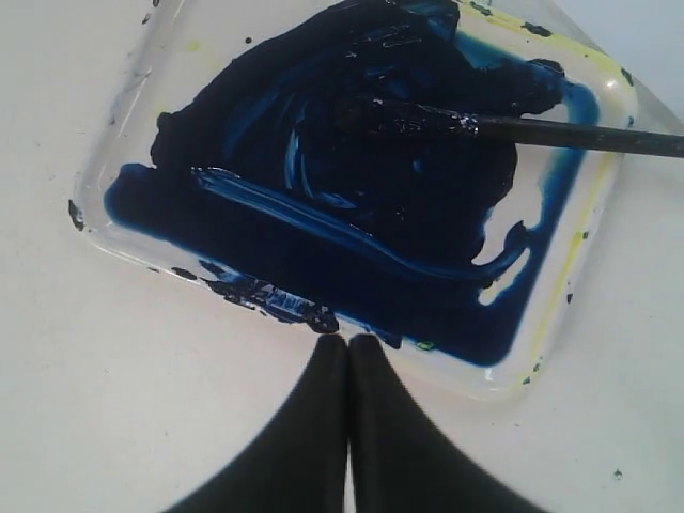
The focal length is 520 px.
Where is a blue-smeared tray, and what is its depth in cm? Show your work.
Location: (442, 248)
Endpoints: (129, 85), (585, 248)
Size in pixels = √((585 − 129)² + (248 − 85)²) = 484 px
Physical size ≈ 25.8 cm
Depth = focal length × physical size / size in pixels = 520 × 25.8 / 484 = 27.7 cm
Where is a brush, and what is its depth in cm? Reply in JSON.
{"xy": [369, 117], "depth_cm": 28.7}
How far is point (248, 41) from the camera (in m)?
0.29
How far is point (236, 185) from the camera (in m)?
0.28
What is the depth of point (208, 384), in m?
0.28
